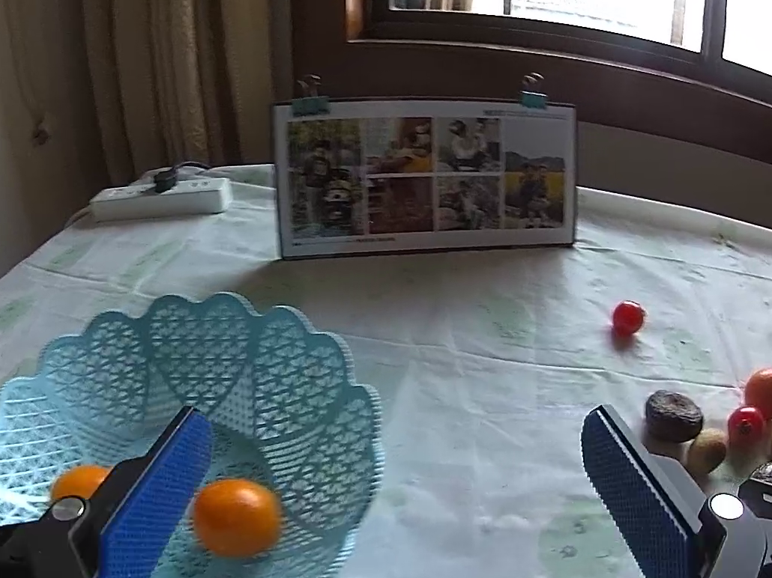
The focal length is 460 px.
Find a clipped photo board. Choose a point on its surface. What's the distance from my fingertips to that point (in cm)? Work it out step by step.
Where the fingertips would meet: pixel (392, 402), depth ~ 13.1 cm
Clipped photo board: pixel (428, 178), depth ~ 41.7 cm
Forward = object depth - fingertip depth = 41.7 - 13.1 = 28.6 cm
Right of the fingertips ~ 3.2 cm
Down from the fingertips ~ -13.0 cm
Distance = sqrt(forward**2 + right**2 + down**2) = sqrt(28.6**2 + 3.2**2 + (-13.0)**2) = 31.6 cm
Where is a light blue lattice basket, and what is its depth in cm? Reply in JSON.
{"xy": [217, 316], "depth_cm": 26.7}
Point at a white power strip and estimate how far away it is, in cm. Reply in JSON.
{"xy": [162, 197], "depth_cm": 49.4}
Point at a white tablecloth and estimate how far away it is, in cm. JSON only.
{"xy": [472, 540], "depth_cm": 19.6}
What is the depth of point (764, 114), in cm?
61.9
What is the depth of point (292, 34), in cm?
78.1
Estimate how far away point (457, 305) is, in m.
0.36
